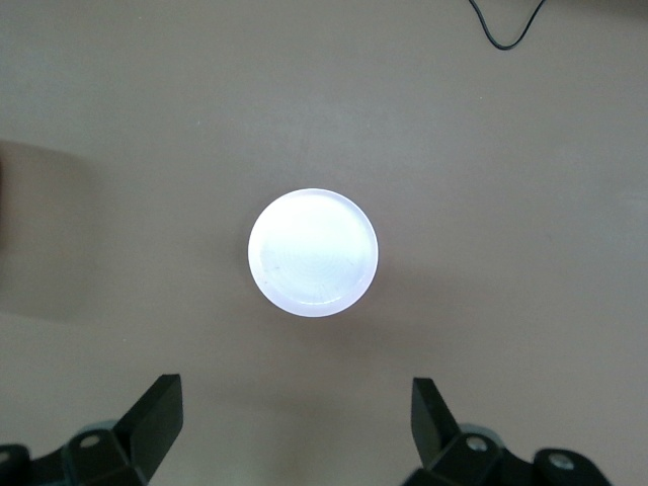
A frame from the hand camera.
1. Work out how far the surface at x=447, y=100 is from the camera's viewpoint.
Looks like 54.6cm.
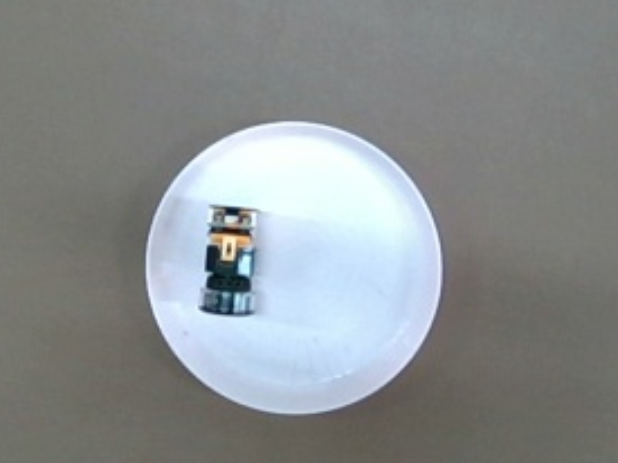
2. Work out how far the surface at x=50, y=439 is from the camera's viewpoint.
Looks like 59.1cm.
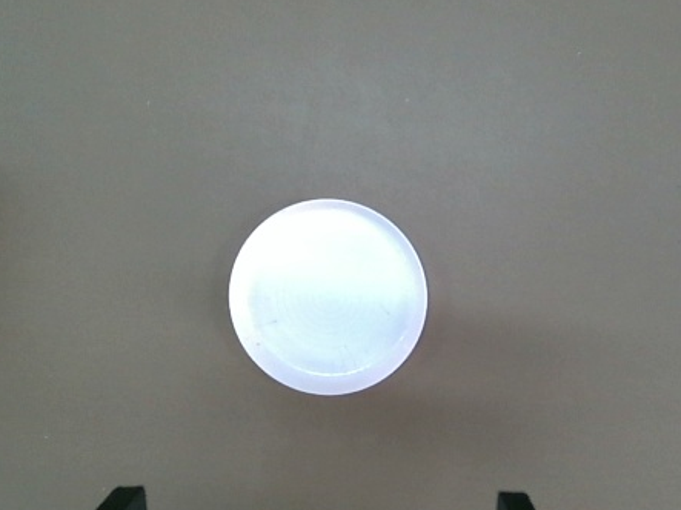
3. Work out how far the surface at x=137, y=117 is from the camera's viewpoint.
Looks like 57.4cm.
